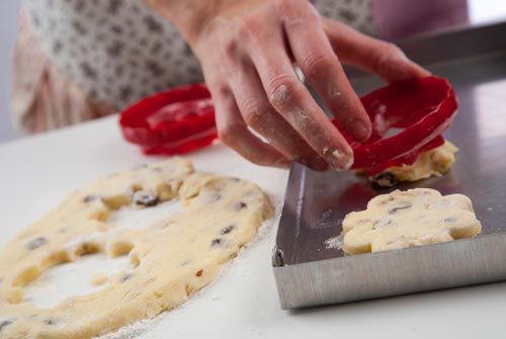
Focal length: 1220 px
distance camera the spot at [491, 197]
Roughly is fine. 0.62 m
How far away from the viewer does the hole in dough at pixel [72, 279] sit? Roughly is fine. 0.67 m
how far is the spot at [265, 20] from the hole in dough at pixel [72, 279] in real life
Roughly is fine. 0.19 m
